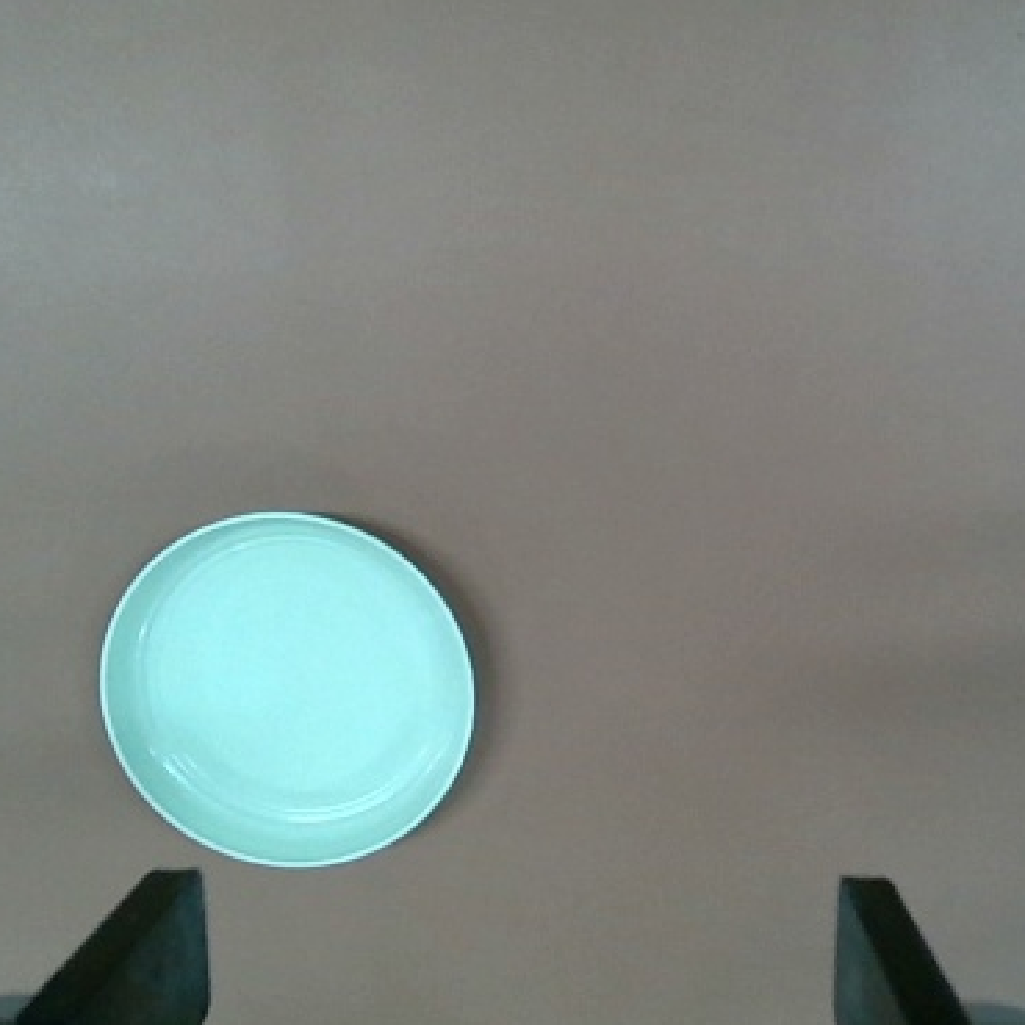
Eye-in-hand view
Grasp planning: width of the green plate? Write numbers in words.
Eight inches.

